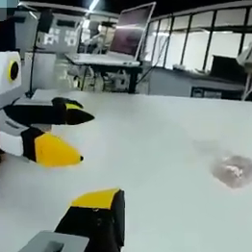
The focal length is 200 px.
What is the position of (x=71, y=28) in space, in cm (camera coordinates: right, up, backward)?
(-159.1, 233.6, -470.8)

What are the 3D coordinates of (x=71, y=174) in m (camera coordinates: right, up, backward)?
(-0.083, -0.069, -0.283)

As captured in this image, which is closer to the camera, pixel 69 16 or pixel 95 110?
pixel 95 110

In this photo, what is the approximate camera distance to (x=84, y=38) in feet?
15.873

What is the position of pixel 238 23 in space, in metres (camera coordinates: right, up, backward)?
(2.353, 2.295, -3.545)

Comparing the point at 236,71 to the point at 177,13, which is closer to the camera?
the point at 236,71

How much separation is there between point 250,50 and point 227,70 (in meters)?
0.963

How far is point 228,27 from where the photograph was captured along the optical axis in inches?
149.98

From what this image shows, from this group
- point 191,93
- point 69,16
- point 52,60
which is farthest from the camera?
point 69,16

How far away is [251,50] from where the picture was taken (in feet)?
7.673

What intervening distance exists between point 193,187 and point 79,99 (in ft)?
1.687

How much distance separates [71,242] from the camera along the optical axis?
0.073 meters

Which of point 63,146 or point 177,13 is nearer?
point 63,146

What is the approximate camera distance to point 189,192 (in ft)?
0.848

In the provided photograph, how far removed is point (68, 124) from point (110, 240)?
25.1 centimetres

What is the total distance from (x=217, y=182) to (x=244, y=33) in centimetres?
442.9

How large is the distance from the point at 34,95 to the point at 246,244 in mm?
694

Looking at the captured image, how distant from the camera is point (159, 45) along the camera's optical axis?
5.237 m

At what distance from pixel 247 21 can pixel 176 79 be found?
2506mm

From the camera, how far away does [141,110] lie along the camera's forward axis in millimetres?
651

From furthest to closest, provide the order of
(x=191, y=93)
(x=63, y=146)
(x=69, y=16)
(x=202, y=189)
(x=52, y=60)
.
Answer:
(x=69, y=16) → (x=52, y=60) → (x=191, y=93) → (x=202, y=189) → (x=63, y=146)

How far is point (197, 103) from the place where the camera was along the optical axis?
866 mm

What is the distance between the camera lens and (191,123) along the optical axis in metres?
0.568
